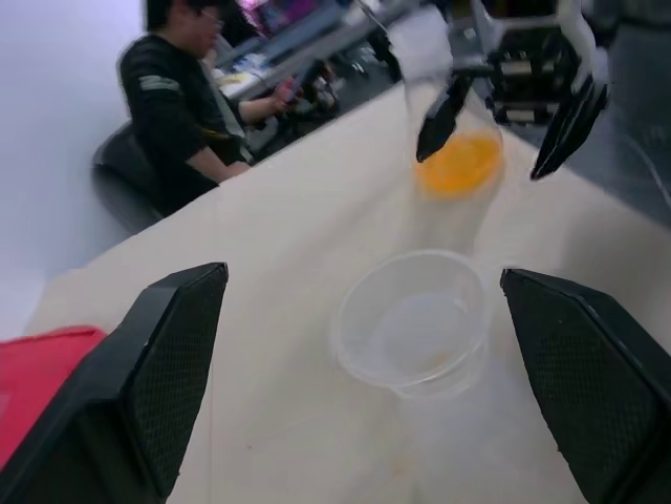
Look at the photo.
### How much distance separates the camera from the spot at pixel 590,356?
It's about 7 centimeters away.

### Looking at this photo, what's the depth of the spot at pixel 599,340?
The spot at pixel 599,340 sits about 7 centimeters away.

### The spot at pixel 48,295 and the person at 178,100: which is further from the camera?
The farther one is the person at 178,100.

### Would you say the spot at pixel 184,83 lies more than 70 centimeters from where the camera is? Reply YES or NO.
YES

